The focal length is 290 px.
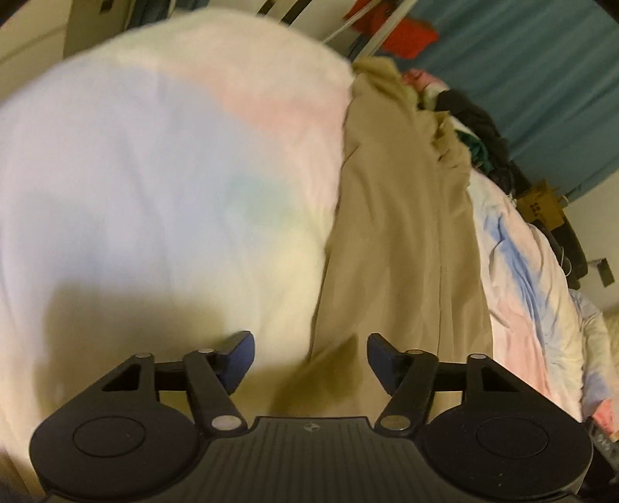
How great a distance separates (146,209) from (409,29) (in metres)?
1.208

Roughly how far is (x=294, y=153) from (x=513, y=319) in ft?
1.190

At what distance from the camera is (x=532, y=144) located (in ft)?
4.169

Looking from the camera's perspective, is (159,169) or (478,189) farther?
(478,189)

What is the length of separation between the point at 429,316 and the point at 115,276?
221 millimetres

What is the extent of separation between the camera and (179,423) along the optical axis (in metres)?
0.056

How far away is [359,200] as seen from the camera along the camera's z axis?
9.52 inches

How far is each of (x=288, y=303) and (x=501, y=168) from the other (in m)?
1.402

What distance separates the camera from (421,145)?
370 mm

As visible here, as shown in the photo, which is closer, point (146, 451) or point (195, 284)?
point (146, 451)

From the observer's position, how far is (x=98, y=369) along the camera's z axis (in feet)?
0.348

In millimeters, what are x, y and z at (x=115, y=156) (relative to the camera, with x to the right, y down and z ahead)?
(-124, -71, 143)

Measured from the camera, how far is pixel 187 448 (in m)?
0.049

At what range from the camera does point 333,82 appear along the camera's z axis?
0.346 meters

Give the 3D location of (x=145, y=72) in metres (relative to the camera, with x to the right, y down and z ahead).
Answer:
(-0.149, -0.175, 0.183)

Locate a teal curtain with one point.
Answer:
[541, 77]

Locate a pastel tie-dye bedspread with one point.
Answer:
(154, 174)

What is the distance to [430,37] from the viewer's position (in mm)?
789

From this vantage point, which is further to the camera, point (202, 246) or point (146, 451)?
point (202, 246)
